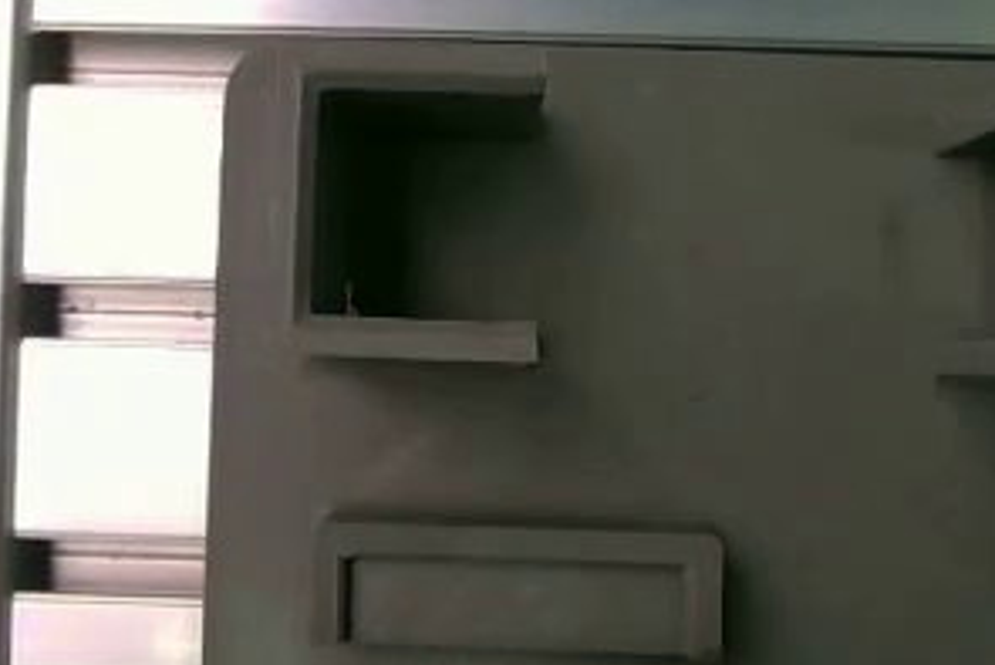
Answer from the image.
- Check whether the width of the grey holder block at (527, 589) is under 0.04 metres.
- yes
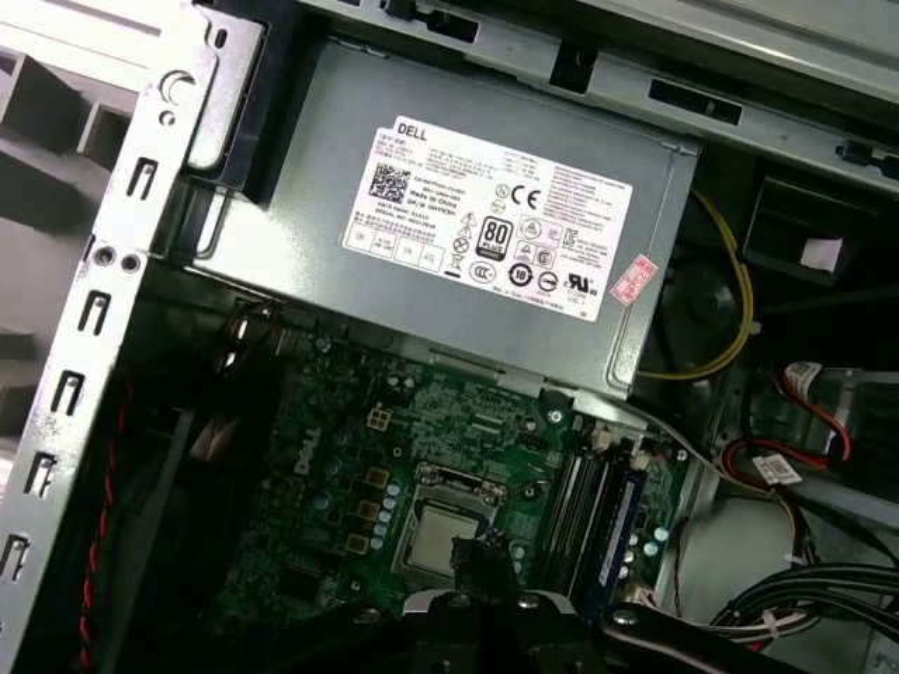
- Check whether the width of the grey power supply box is under 0.2 metres.
- yes
